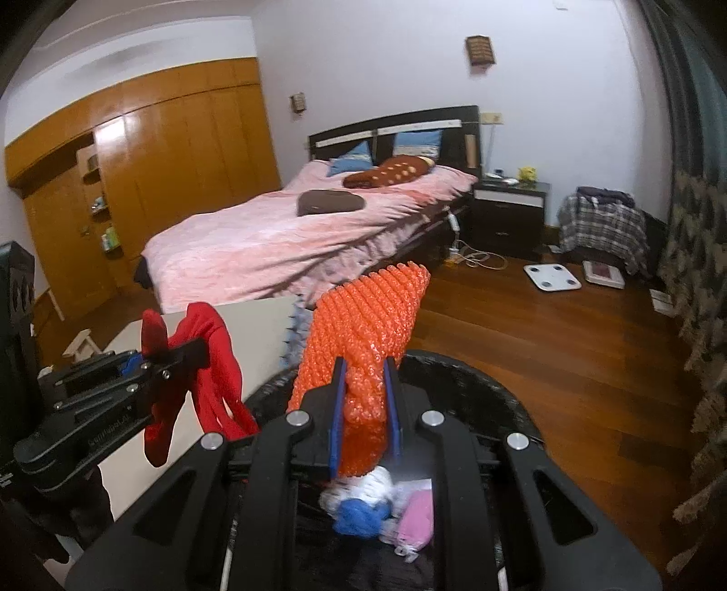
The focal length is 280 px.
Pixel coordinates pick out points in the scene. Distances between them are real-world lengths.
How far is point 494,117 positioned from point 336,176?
1.349m

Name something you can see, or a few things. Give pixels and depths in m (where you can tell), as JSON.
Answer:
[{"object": "orange foam net sleeve", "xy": [364, 346]}, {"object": "black trash bin", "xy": [491, 387], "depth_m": 0.294}]

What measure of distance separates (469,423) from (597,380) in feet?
2.782

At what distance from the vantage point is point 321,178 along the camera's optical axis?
231.6cm

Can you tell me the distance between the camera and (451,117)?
1.699m

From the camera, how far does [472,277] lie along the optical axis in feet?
4.916

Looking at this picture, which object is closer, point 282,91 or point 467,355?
point 467,355

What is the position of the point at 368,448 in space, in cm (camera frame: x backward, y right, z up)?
(-10.8, 0.2, -6.5)

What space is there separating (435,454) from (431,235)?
1531mm

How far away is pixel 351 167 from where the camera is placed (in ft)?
7.186

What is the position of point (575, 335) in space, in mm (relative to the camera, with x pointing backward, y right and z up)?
(-948, 911, -158)

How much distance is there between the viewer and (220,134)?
8.733ft

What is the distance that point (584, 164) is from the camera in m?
1.244

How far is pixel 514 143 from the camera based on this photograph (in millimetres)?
1529

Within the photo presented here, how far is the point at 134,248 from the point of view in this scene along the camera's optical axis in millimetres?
2301

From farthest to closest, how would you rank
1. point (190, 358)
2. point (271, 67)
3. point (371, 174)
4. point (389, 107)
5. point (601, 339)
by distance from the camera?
point (271, 67) → point (389, 107) → point (371, 174) → point (601, 339) → point (190, 358)

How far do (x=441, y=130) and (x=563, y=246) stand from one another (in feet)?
3.945

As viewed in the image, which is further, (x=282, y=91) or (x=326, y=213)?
(x=282, y=91)
